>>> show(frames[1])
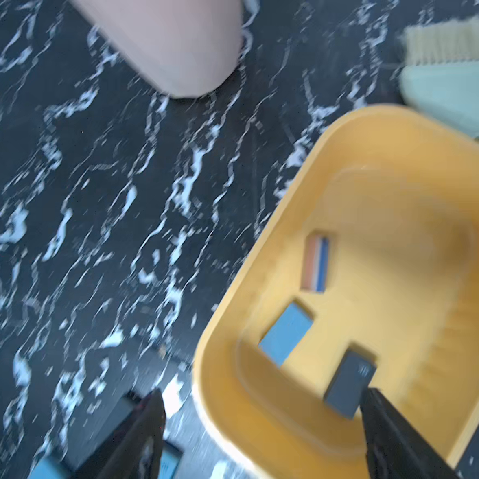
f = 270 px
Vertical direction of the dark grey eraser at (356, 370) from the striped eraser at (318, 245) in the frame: down
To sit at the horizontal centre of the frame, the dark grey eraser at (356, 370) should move left.
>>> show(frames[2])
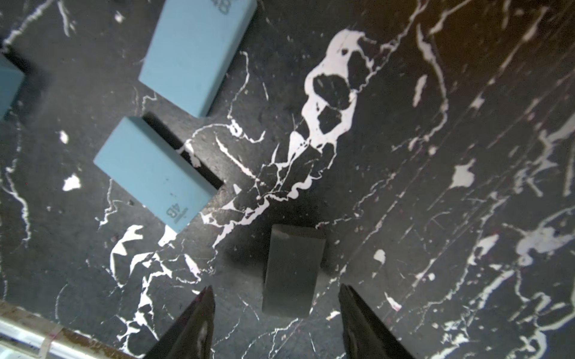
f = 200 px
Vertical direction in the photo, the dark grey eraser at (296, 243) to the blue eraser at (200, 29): up.
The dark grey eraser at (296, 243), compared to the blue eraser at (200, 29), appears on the right side in the image.
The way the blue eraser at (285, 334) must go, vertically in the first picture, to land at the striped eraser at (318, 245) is up.
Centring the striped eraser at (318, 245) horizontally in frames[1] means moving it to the left.
